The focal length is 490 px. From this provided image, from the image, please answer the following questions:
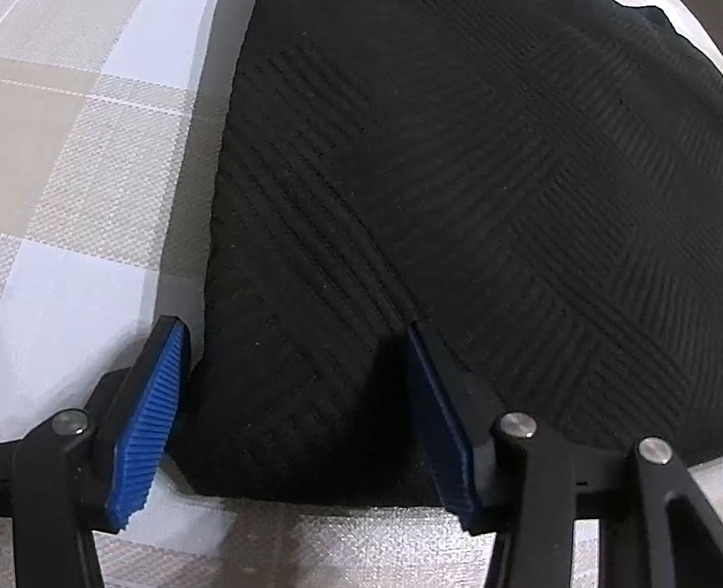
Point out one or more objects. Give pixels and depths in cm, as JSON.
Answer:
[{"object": "black knitted garment", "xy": [474, 148], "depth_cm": 19.6}, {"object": "checked tablecloth", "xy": [6, 197], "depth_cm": 13.7}]

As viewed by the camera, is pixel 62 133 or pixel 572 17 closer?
pixel 62 133

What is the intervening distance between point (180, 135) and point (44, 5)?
11.9cm

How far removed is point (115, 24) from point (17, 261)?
13.0 centimetres

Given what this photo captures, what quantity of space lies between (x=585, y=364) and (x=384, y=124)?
122 millimetres

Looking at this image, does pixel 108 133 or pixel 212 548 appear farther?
pixel 108 133

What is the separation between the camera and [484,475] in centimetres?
8.0

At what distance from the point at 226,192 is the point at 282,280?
0.034 meters

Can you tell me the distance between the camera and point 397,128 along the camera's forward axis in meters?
0.182

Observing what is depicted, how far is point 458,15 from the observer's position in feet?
0.786

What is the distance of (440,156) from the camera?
0.185m

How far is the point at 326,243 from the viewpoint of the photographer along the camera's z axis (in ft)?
0.492

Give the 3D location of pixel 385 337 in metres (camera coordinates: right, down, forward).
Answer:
(0.007, 0.013, 0.146)

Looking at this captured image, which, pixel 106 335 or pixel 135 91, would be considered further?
pixel 135 91

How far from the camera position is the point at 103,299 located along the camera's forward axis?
0.453 feet

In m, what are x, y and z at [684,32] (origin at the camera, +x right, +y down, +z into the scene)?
(0.435, -0.302, 0.454)

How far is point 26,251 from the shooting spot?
5.23 inches

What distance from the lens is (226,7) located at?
0.209 metres
